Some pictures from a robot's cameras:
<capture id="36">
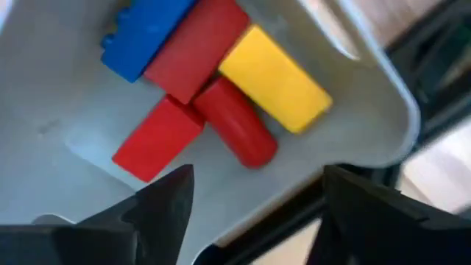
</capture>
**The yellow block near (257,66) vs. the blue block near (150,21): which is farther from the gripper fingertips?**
blue block

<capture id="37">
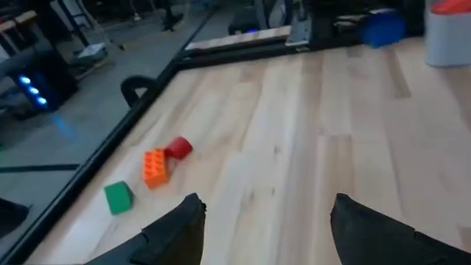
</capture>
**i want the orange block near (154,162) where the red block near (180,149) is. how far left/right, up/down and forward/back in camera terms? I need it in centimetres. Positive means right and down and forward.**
3.3, -2.2, 2.4

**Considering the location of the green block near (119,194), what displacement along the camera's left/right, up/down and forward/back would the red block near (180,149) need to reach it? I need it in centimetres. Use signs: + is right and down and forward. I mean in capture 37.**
-7.3, 6.5, -5.3

